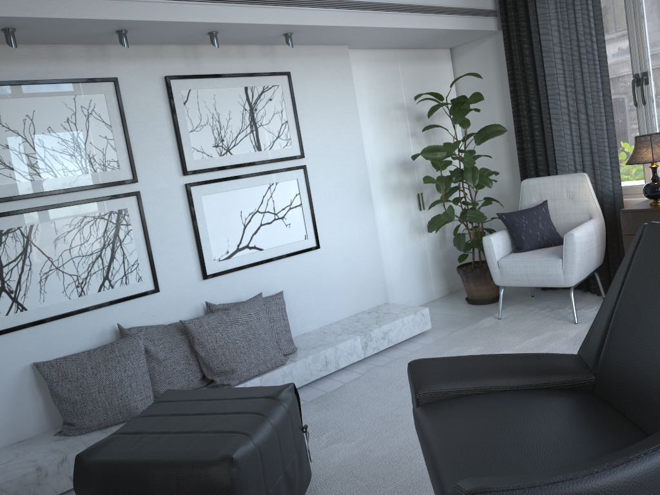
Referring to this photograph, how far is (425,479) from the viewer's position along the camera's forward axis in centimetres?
196

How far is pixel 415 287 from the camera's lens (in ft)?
13.8

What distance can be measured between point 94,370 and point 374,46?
2.71 meters

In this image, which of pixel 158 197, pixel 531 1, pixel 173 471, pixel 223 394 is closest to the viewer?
pixel 173 471

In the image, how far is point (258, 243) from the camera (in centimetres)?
328

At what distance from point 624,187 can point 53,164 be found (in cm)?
334

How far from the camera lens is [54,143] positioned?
2627 mm

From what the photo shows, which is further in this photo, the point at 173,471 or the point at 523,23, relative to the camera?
the point at 523,23

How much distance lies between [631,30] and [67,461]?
377cm

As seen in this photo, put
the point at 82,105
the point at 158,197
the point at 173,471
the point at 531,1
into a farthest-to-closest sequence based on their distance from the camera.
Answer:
1. the point at 531,1
2. the point at 158,197
3. the point at 82,105
4. the point at 173,471

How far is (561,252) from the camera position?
134 inches

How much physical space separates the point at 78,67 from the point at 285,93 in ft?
3.82

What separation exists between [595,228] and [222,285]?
2.24m

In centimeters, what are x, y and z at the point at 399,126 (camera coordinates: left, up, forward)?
(-51, 71, 416)

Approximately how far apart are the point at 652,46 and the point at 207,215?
280 centimetres

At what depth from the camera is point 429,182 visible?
3.64m

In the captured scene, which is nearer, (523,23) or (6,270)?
(6,270)

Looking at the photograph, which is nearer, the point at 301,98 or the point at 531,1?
the point at 301,98

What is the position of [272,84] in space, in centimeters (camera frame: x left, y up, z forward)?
(34, 83, 336)

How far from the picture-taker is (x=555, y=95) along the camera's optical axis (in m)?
3.81

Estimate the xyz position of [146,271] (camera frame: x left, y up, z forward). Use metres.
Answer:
(0.92, -0.24, 2.88)

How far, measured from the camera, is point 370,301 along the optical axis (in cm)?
381

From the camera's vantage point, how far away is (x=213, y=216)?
10.2 feet
